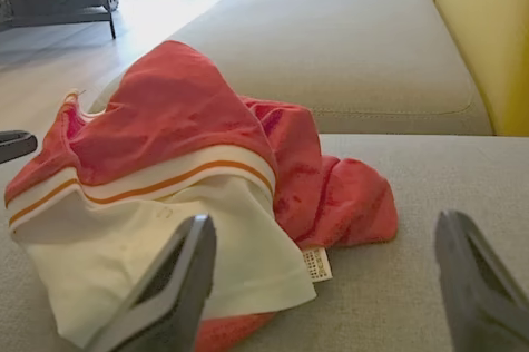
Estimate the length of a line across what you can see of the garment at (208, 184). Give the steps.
True size: about 16.7 cm
Opposite edges: (47, 287), (312, 119)
Size in pixels = sqrt((312 - 47)^2 + (287 - 119)^2) = 314 px
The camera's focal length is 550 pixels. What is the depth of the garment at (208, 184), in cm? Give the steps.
Distance = focal length * true size / size in pixels = 550 * 16.7 / 314 = 29.3 cm
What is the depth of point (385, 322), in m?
0.29
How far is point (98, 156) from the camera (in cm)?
28.5
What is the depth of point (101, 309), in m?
0.24
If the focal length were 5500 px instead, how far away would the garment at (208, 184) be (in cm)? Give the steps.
Distance = focal length * true size / size in pixels = 5500 * 16.7 / 314 = 292.5 cm
